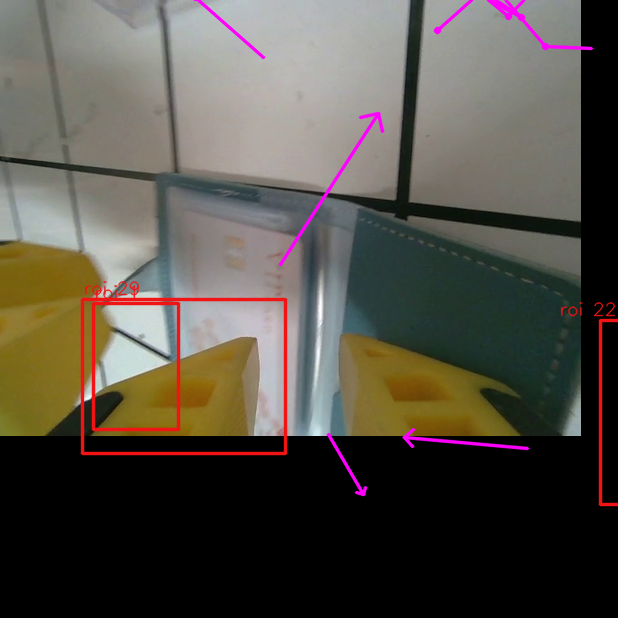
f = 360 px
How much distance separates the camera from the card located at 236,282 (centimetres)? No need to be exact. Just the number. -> 13
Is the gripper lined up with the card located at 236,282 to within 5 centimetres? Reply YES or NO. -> YES
